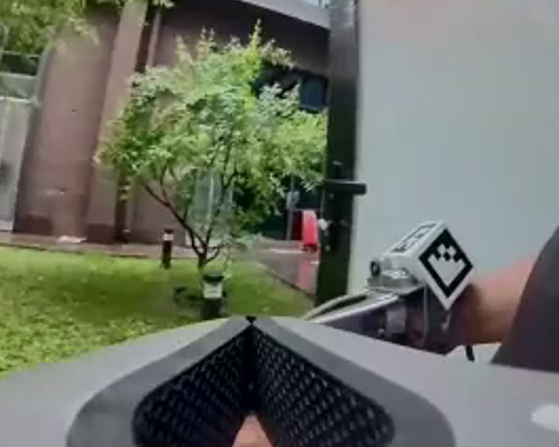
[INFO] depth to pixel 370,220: 64.5 centimeters
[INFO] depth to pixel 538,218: 43.3 centimeters
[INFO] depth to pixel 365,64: 63.6 centimeters
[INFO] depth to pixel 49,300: 244.3 centimeters
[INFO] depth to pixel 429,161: 55.8 centimeters
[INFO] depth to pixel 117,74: 537.8 centimeters
